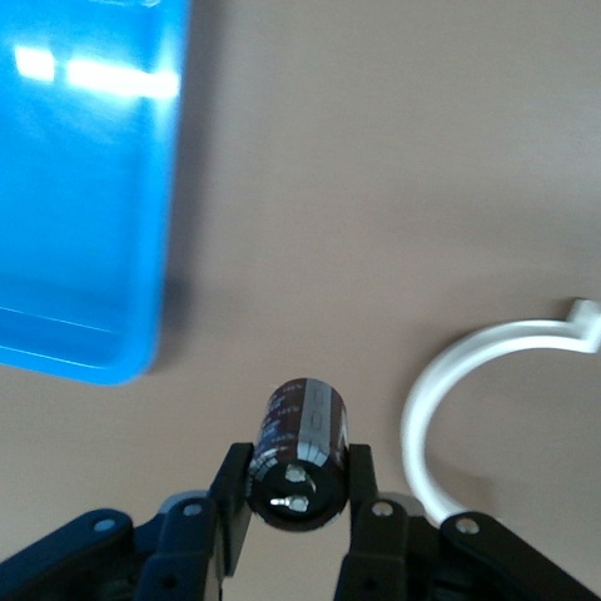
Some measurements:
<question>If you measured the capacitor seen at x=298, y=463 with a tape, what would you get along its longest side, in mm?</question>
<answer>about 48 mm</answer>
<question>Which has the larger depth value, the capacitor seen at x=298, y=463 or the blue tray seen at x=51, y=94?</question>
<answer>the blue tray</answer>
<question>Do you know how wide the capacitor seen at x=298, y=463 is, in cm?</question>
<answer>about 2.6 cm</answer>
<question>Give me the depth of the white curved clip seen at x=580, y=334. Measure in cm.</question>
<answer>about 28.4 cm</answer>
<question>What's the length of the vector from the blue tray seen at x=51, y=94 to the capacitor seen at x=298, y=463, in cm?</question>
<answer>about 27.5 cm</answer>
